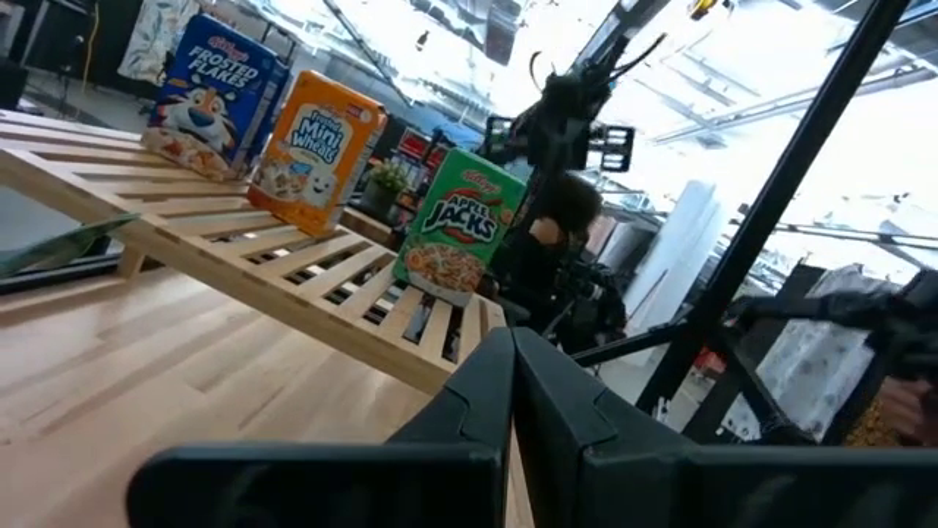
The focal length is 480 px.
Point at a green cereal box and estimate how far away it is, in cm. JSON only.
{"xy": [460, 225], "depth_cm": 40.7}
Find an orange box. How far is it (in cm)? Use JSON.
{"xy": [330, 123], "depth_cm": 39.7}
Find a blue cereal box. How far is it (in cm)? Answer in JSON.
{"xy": [226, 75], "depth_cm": 40.4}
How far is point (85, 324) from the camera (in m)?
0.429
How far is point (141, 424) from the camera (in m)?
0.353
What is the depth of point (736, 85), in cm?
410.3
